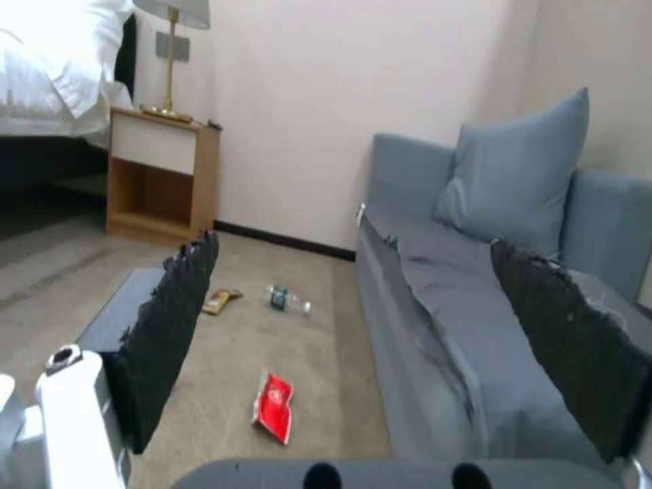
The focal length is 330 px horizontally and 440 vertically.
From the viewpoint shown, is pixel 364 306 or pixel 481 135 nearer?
pixel 364 306

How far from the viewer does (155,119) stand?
144.3 centimetres

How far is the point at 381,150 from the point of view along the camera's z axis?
1.742 m

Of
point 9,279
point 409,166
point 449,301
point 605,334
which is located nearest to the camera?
point 605,334

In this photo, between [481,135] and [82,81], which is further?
[481,135]

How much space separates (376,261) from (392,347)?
12.96 inches

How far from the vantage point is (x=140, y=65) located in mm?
1790

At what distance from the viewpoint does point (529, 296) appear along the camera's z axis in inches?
4.13

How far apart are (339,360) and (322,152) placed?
3.455 ft

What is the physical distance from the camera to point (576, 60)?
142.9cm

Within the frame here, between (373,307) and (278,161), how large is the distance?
1.039 metres

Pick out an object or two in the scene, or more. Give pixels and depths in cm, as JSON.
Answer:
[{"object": "snack wrapper", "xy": [223, 299], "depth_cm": 119.2}, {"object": "bottle", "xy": [286, 299], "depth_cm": 126.2}, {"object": "red wrapper", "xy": [274, 406], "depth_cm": 78.4}]

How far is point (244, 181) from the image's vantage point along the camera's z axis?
189.6 centimetres

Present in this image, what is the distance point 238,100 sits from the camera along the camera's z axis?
1.830 meters

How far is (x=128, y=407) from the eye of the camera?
6.5 centimetres

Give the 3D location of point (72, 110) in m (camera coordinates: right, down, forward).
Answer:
(-0.946, -0.376, 1.221)

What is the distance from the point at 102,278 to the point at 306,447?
90.8 centimetres

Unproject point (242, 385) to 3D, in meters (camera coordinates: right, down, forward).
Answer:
(-0.223, 0.276, 0.868)
